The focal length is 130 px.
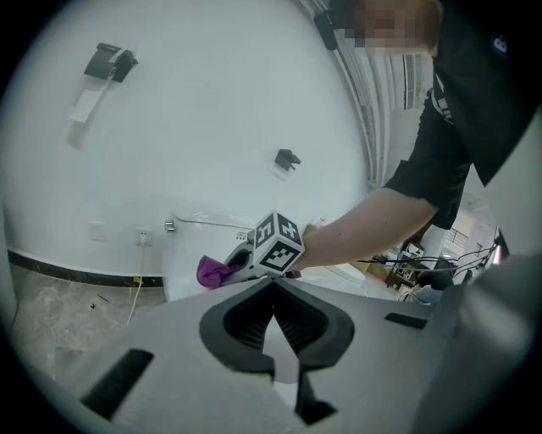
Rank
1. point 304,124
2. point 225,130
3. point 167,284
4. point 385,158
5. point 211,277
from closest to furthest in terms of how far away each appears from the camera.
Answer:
point 211,277 → point 167,284 → point 225,130 → point 304,124 → point 385,158

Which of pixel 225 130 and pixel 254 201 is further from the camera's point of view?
pixel 254 201

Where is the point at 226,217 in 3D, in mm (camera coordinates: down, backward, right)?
(5, -476, -173)

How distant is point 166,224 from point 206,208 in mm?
346

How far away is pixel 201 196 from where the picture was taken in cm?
63.7

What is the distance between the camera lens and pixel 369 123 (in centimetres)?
157.0

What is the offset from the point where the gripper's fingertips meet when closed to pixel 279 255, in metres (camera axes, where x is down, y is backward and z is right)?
(0.013, -0.099, 0.005)

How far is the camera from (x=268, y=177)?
0.906 m

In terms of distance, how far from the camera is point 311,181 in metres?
1.291

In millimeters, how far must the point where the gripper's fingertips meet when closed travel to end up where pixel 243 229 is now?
453

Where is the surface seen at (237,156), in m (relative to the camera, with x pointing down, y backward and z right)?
(-0.347, -0.692, -0.197)

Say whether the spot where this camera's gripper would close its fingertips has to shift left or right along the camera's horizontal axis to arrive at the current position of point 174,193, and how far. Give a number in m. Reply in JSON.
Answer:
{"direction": "left", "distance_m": 0.487}

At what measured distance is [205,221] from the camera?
41.4 centimetres

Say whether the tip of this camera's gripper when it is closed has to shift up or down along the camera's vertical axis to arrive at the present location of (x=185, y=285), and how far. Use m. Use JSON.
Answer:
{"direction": "down", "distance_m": 0.183}

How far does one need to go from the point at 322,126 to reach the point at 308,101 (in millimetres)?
315

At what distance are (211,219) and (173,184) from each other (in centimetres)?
32.2

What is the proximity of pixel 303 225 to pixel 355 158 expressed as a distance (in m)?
1.737

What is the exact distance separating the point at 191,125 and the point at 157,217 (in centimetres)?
47.3

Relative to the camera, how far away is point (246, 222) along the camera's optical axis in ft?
1.801

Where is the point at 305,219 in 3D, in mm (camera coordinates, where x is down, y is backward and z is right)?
(36, -1498, 402)

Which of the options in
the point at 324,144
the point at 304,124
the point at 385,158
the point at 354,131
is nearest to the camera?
the point at 304,124

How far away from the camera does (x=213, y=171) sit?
25.08 inches

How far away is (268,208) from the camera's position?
1020 mm

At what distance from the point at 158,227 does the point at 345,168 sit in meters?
2.305

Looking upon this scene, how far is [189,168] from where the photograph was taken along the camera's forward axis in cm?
54.7

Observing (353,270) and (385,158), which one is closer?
(353,270)

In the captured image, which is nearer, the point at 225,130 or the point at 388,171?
the point at 225,130
